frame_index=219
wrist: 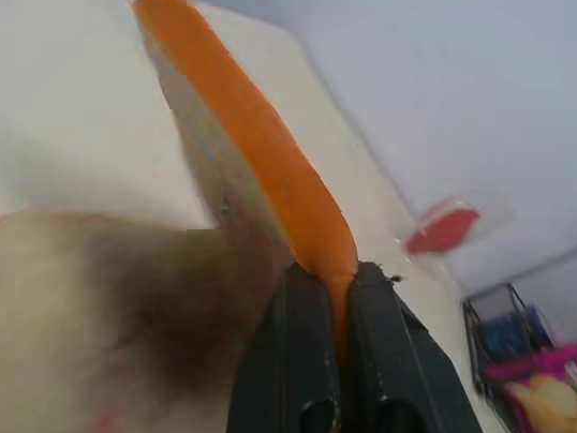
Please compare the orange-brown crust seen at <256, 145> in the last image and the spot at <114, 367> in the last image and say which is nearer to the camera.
orange-brown crust seen at <256, 145> in the last image
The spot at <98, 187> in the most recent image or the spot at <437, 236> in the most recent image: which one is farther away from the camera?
spot at <437, 236> in the most recent image
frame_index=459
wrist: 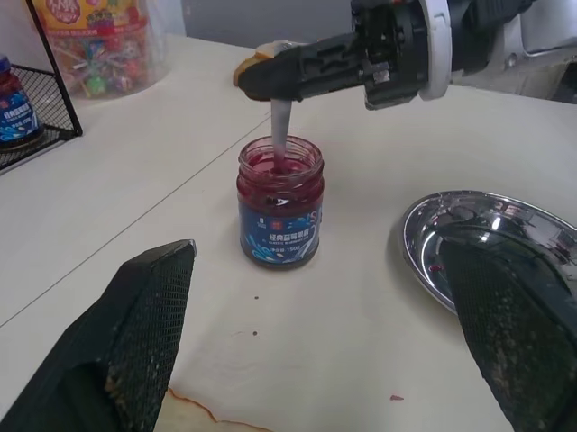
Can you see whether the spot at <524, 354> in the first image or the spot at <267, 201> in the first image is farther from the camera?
spot at <524, 354> in the first image
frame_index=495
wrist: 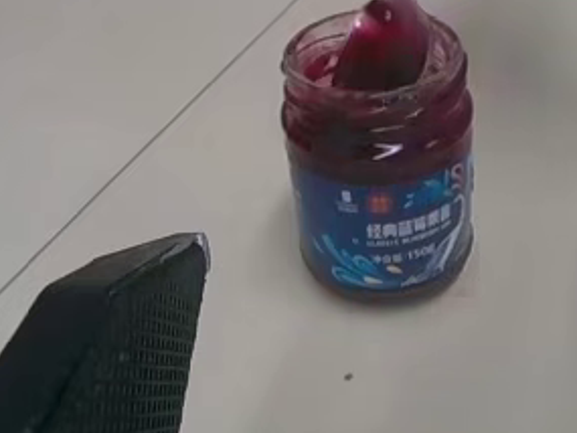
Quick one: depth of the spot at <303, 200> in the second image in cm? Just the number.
21.9
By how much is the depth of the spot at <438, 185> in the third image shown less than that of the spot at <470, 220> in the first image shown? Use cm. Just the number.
27.8
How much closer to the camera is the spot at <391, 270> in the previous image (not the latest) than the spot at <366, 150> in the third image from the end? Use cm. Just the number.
39.2
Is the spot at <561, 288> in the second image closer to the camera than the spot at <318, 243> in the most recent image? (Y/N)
Y
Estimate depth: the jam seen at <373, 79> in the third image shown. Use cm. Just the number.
22.4
